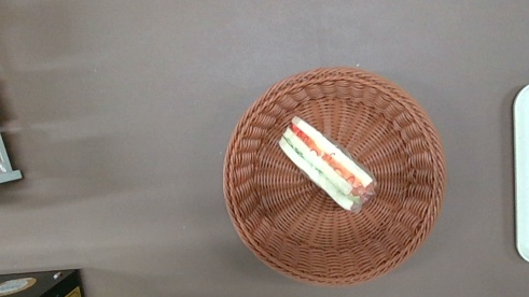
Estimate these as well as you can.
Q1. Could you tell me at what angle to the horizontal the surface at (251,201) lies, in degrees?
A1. 56

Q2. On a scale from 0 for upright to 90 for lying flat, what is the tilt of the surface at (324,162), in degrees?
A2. 46

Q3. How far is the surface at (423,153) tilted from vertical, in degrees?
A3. 30

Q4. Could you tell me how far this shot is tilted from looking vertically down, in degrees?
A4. 8

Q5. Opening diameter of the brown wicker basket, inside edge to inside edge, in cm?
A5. 27.4

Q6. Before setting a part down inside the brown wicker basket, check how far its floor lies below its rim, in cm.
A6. 5.0

